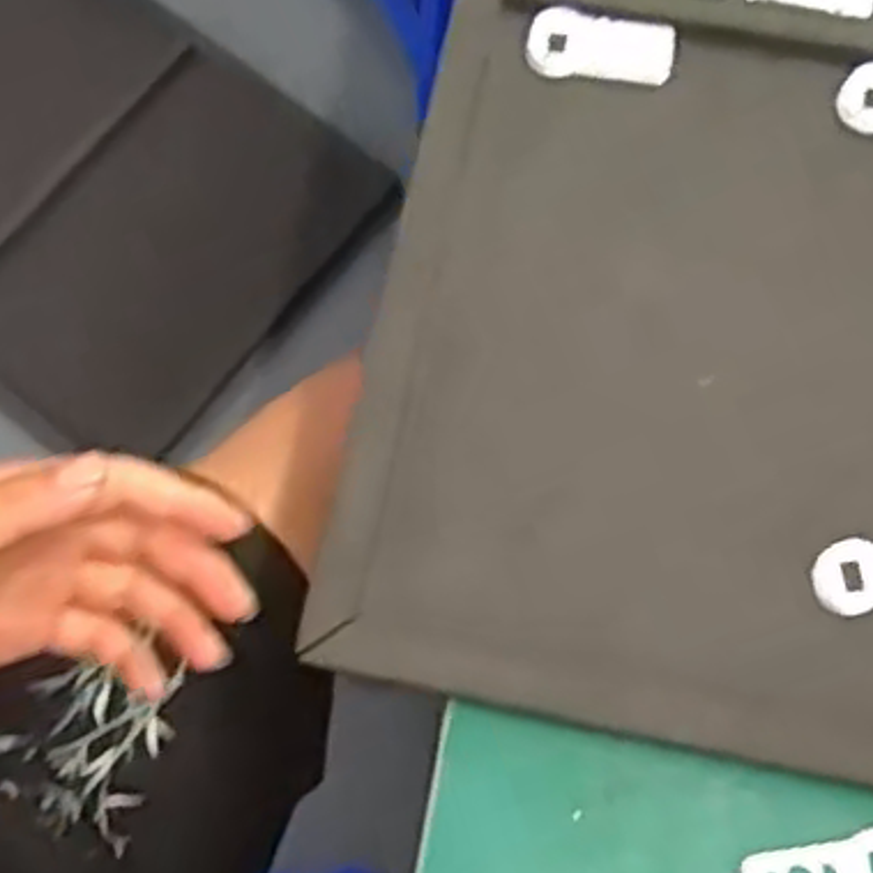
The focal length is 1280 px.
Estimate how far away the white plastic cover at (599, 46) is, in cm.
50.9
